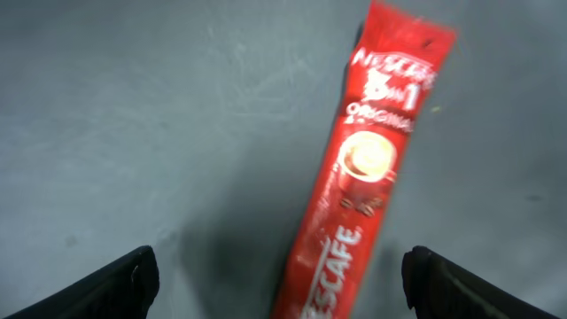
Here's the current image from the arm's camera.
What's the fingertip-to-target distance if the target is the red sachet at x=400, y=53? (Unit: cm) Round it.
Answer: Roughly 8cm.
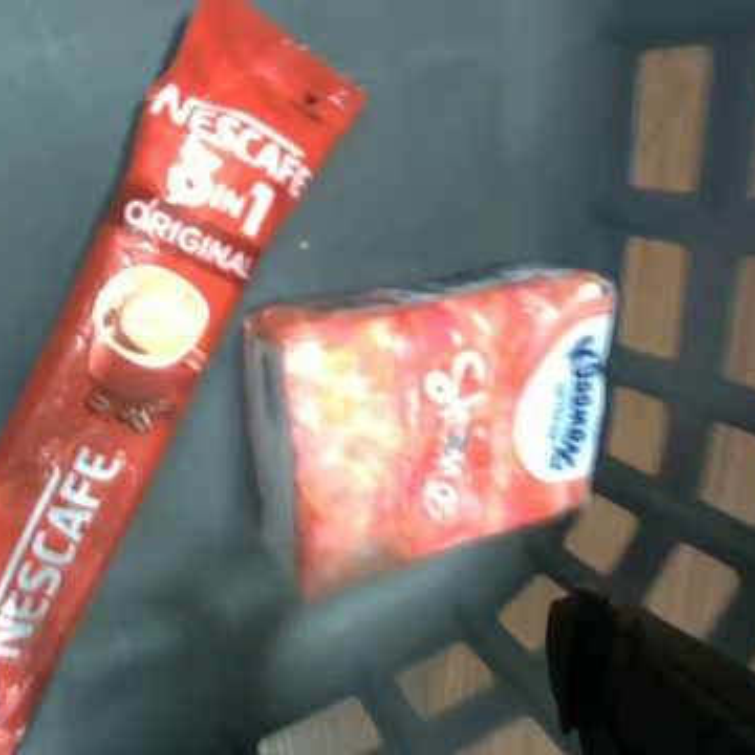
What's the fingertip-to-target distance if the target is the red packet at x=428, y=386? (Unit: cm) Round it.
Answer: Roughly 5cm.
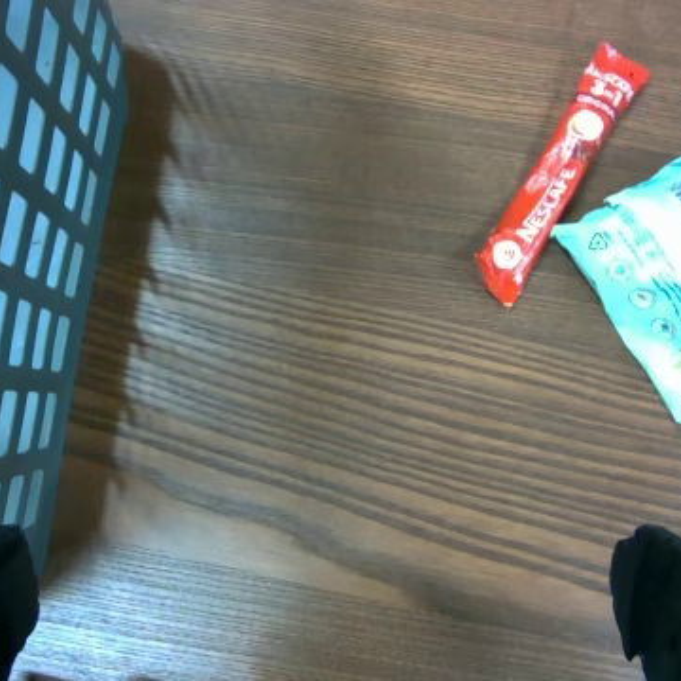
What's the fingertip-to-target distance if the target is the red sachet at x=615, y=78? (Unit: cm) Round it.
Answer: Roughly 34cm.
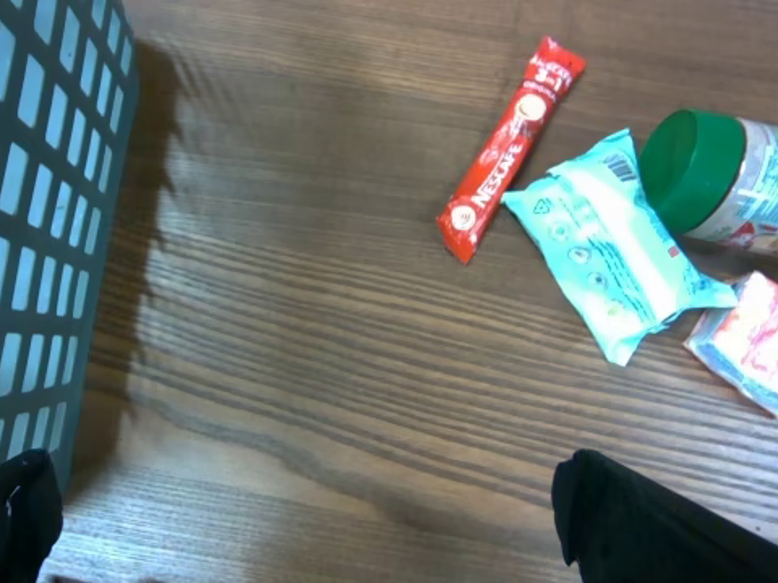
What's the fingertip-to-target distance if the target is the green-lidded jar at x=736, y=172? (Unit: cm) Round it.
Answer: Roughly 29cm.
